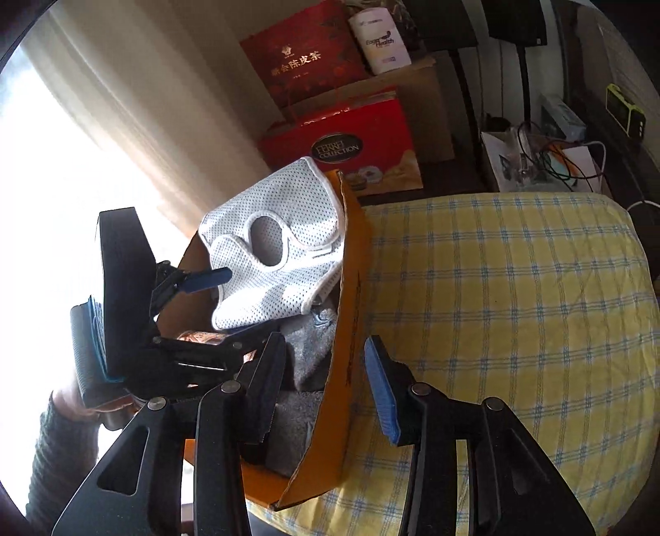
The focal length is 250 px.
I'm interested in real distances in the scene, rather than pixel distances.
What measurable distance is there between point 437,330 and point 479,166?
540mm

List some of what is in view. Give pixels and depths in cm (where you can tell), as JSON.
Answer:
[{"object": "white canister", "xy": [379, 37]}, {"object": "curtain", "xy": [124, 104]}, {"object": "yellow plaid cushion", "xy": [495, 314], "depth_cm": 19.3}, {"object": "red bag", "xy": [304, 57], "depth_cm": 38.4}]

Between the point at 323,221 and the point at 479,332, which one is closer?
the point at 479,332

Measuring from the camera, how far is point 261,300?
9.87 inches

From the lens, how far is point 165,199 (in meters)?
0.298

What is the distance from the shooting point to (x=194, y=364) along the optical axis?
14.4cm

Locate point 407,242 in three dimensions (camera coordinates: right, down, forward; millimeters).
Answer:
(95, -35, 277)

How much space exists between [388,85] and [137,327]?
57.7 centimetres

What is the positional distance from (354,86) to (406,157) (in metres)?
0.194

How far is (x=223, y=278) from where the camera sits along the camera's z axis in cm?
24.2

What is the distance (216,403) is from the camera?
0.063m

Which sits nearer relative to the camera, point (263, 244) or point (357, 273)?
point (357, 273)

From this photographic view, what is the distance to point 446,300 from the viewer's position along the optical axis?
8.82 inches

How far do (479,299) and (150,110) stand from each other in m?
0.521

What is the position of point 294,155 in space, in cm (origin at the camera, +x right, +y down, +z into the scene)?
(-6.7, -27.0, 53.1)

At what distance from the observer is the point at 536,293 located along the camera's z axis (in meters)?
0.180

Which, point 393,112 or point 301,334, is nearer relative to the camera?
point 301,334

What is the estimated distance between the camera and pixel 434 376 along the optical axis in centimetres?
19.3
